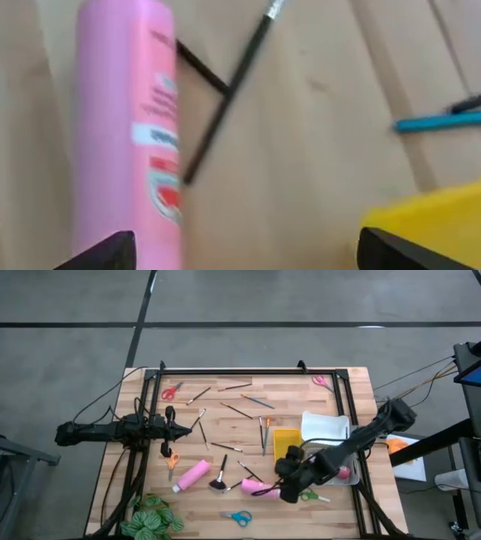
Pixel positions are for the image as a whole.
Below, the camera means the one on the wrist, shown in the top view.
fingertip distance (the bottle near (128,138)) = 9.3 cm
